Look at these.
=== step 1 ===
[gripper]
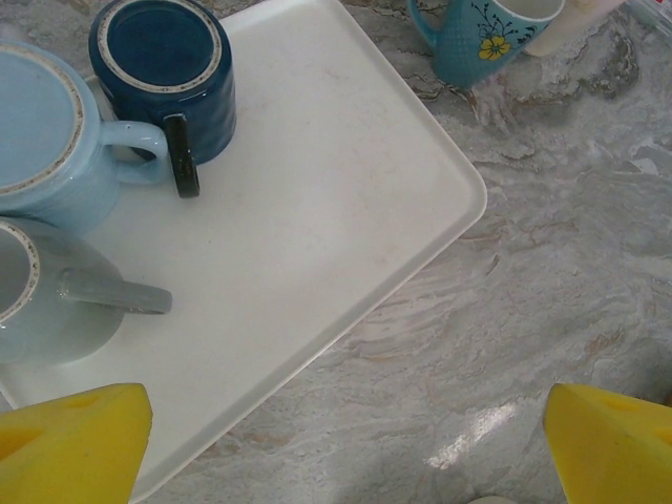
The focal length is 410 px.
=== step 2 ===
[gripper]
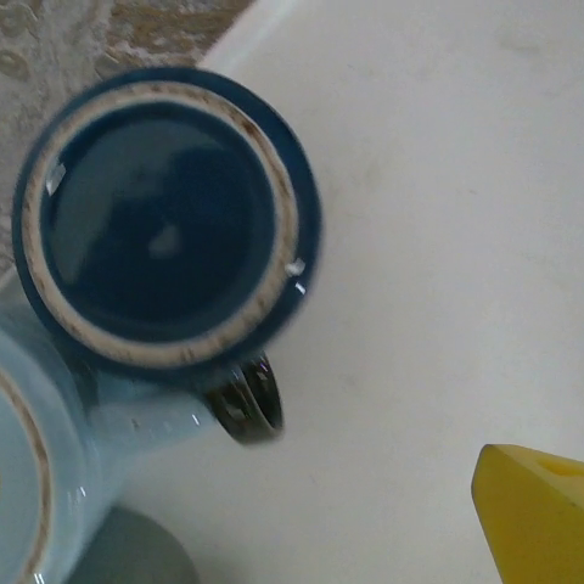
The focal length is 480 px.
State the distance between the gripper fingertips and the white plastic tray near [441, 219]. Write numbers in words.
fourteen centimetres
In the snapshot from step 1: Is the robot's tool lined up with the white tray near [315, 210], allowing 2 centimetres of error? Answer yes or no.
no
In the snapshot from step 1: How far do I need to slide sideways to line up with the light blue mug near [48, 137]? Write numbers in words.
sixteen centimetres left
